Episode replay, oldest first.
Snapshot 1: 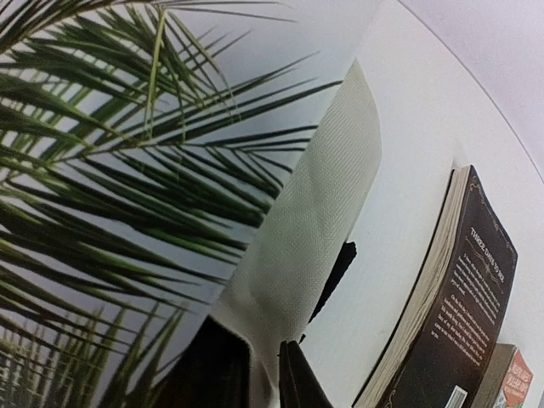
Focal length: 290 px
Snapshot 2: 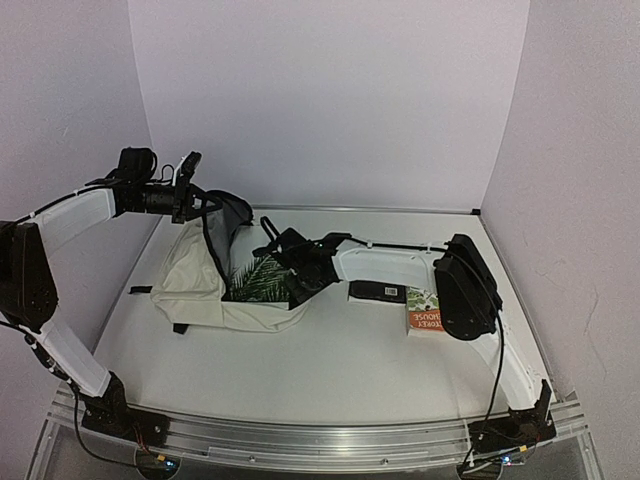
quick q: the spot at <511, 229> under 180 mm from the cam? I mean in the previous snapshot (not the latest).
no
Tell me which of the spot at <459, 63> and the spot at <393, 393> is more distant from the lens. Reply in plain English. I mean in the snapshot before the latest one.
It's the spot at <459, 63>.
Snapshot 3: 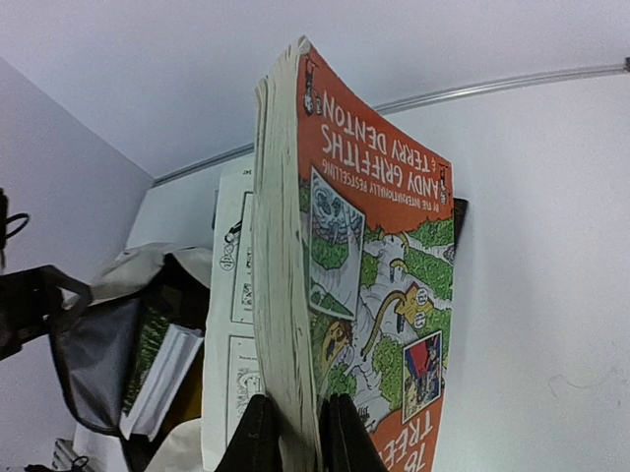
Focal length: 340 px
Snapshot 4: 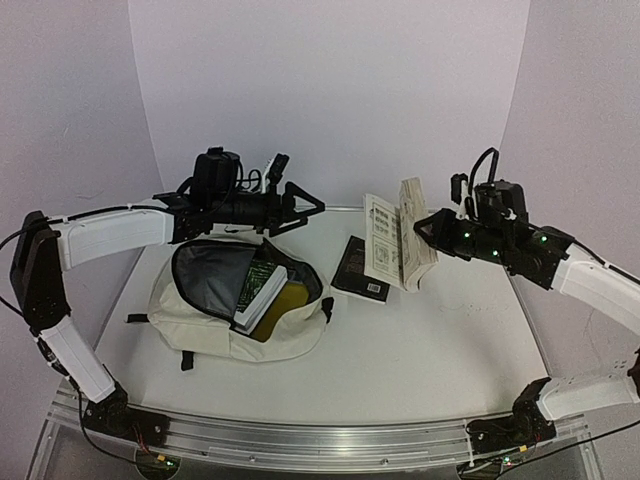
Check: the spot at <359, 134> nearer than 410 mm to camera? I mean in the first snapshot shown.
yes
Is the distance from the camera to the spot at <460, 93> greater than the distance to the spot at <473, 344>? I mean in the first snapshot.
yes
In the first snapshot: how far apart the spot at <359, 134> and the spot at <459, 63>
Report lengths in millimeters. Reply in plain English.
Around 243 mm.
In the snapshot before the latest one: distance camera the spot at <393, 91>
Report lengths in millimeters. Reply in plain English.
The camera is 529 mm from the spot at <393, 91>.
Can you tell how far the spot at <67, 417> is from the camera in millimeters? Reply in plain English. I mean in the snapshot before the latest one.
That's 588 mm.
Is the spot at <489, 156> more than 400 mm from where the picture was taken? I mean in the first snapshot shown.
no
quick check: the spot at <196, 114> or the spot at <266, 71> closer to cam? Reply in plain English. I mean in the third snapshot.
The spot at <266, 71> is nearer the lens.
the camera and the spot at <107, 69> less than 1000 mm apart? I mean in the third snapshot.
yes
